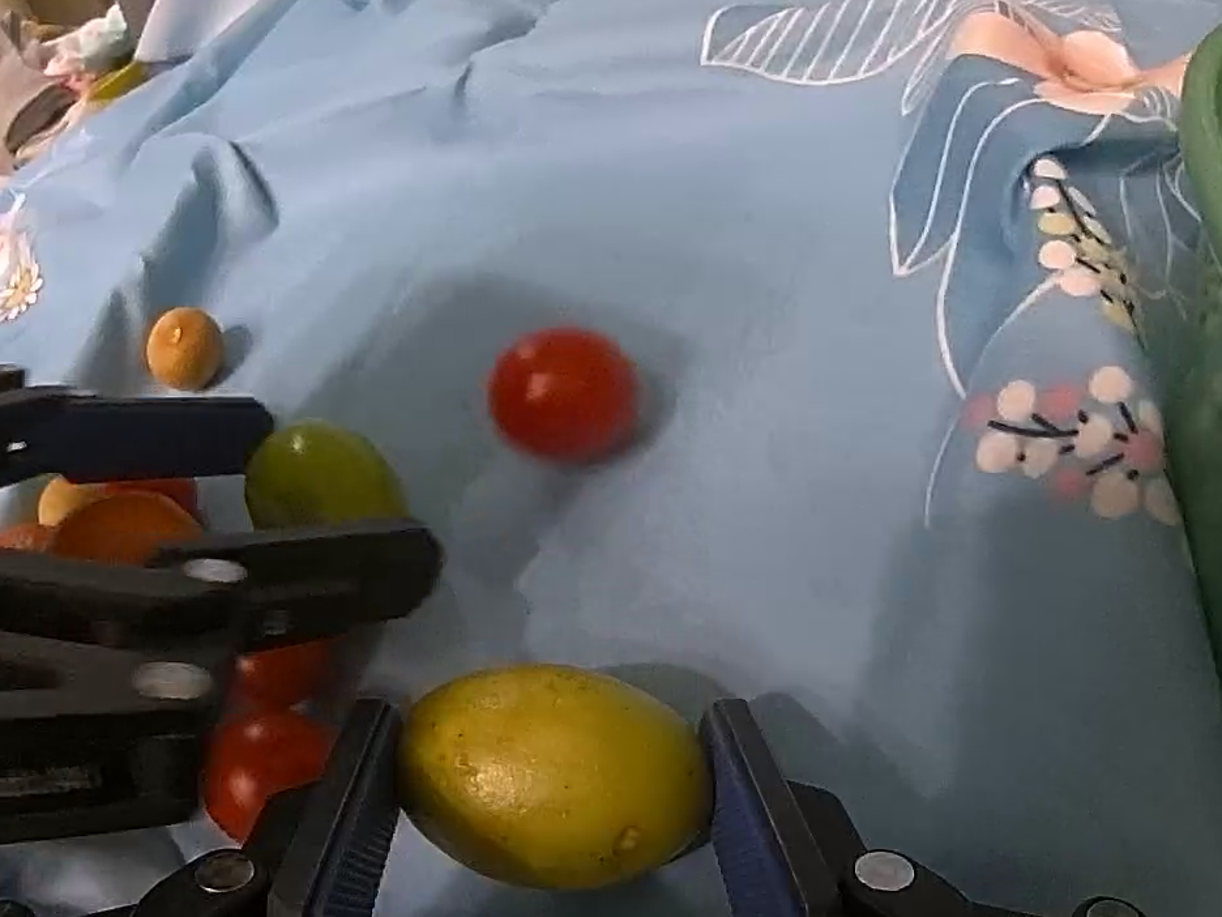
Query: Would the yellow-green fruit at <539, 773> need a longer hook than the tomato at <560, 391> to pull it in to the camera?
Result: no
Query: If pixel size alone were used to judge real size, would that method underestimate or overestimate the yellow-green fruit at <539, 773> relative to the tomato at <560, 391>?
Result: overestimate
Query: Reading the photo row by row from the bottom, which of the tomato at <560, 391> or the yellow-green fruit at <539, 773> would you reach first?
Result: the yellow-green fruit
